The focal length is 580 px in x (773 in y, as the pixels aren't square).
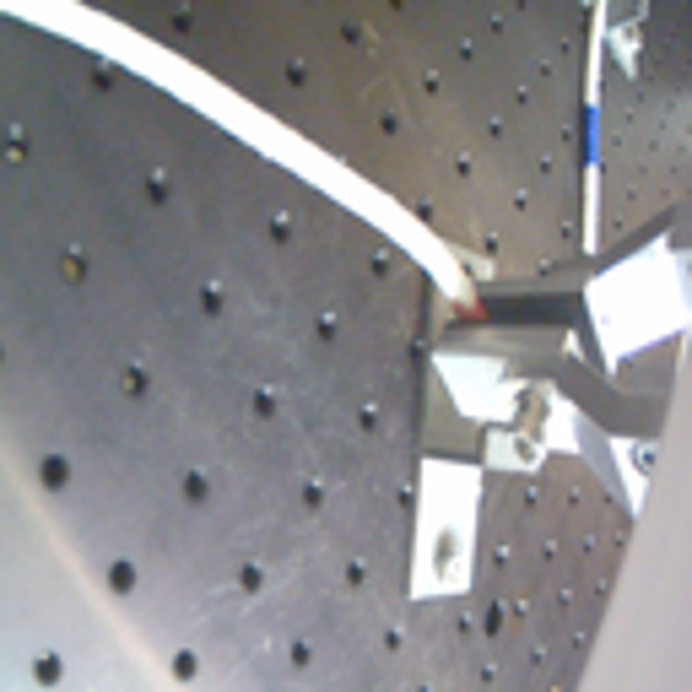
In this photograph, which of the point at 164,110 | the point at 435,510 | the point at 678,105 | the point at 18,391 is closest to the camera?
the point at 18,391

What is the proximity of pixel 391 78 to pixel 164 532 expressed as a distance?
12.1 cm

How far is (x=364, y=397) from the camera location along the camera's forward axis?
165 millimetres

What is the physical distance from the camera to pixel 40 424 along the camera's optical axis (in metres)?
0.112

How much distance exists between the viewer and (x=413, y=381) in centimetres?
17.6

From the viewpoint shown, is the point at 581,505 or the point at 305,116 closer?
the point at 305,116

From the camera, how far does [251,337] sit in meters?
0.143

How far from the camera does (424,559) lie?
0.571 feet

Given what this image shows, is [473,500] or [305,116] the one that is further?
[473,500]

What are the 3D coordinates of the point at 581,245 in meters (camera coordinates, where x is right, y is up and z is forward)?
(0.106, 0.035, 0.241)

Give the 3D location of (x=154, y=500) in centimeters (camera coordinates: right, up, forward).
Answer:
(-4.4, -2.6, 12.7)

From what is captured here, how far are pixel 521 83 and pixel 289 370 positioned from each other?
13.8 cm

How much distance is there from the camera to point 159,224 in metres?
0.129

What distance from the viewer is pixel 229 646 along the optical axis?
138 mm

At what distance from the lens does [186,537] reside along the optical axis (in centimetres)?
13.2

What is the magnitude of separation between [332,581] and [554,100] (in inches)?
7.01

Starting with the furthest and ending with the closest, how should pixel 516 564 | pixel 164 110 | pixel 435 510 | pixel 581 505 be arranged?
pixel 581 505 → pixel 516 564 → pixel 435 510 → pixel 164 110

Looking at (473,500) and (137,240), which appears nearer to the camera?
(137,240)

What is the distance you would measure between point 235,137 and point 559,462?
0.164 meters

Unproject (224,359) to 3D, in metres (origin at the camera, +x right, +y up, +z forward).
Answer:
(-0.029, -0.002, 0.138)

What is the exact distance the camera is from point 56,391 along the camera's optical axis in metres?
0.114

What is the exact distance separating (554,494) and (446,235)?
99 millimetres
